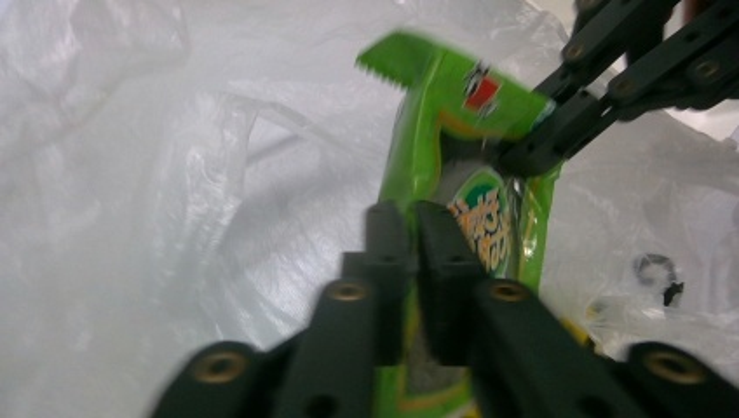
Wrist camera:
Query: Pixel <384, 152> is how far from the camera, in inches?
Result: Roughly 9.9 inches.
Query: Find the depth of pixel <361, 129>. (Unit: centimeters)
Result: Roughly 25.7 centimeters from the viewpoint.
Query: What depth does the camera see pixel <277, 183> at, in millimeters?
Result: Around 217 millimeters.
